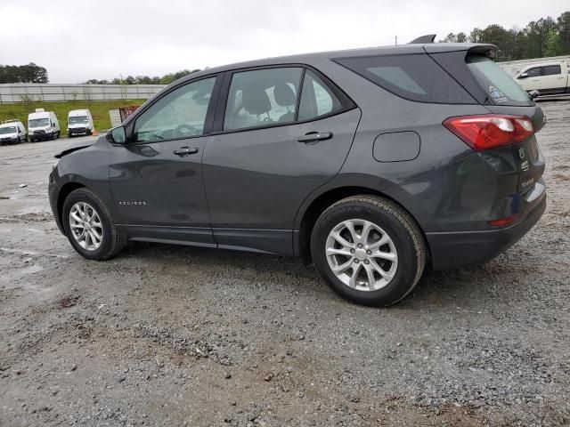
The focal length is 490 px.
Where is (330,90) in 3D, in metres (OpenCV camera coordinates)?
(0.33, -0.88, 3.48)

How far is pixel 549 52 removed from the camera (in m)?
78.8

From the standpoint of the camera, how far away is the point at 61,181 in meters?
5.02

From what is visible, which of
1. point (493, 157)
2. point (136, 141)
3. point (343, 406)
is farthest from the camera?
point (136, 141)

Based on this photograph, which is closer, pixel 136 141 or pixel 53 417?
pixel 53 417

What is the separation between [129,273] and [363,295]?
2.32 meters

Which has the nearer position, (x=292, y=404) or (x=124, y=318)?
(x=292, y=404)

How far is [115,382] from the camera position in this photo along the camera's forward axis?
2.74m

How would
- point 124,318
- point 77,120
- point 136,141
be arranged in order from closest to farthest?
point 124,318
point 136,141
point 77,120

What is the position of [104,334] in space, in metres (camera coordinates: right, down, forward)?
(-1.25, 0.84, 3.36)

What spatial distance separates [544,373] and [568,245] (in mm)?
2349

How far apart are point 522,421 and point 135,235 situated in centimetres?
362

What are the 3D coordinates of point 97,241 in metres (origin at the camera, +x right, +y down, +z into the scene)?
(-1.90, 0.28, 4.91)

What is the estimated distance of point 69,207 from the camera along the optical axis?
5000mm

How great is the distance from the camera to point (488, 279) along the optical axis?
3.81 meters

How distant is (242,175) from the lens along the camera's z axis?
3.77 m

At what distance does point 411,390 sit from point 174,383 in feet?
4.22

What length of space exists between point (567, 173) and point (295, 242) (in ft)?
19.7

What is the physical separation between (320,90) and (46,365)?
258 centimetres

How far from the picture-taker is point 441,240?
10.3 ft

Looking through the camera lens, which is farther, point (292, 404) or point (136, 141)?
point (136, 141)

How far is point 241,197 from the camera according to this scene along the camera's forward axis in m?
3.82

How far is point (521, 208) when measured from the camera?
314cm
